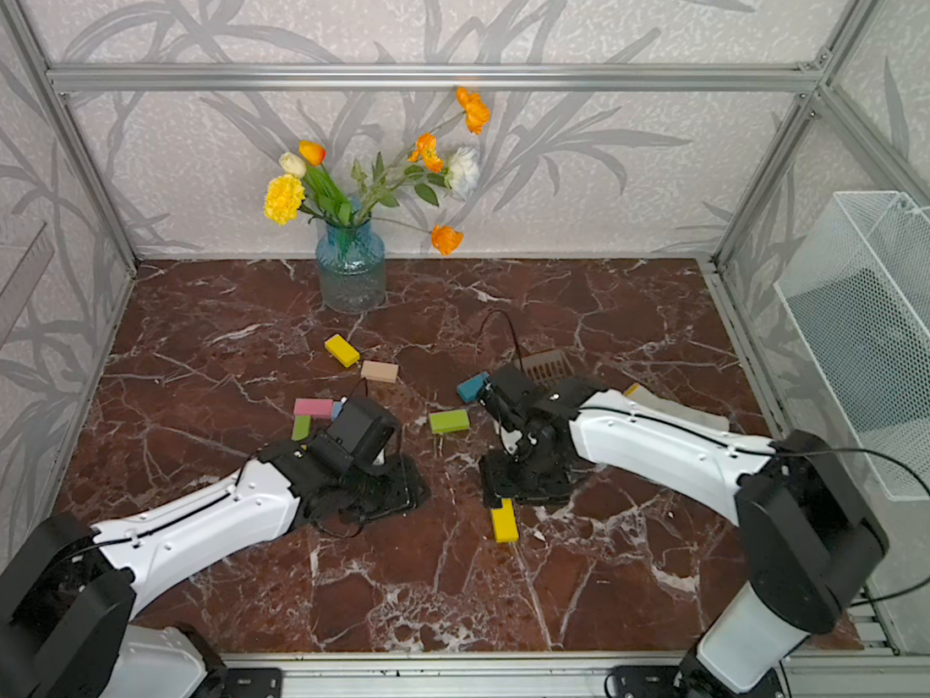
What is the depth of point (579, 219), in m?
1.218
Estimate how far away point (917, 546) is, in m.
0.820
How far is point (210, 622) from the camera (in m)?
0.814
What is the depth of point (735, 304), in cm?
122.0
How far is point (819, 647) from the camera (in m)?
0.798
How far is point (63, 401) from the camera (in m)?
1.052
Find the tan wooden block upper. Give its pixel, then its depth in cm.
(374, 371), 105.9 cm
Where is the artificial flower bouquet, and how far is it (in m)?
(298, 189), 0.924 m
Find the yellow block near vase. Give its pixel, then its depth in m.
(338, 346), 1.092 m
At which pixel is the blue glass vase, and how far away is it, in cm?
(351, 261), 105.9 cm
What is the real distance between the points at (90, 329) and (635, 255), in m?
1.064
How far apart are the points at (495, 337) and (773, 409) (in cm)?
48.5
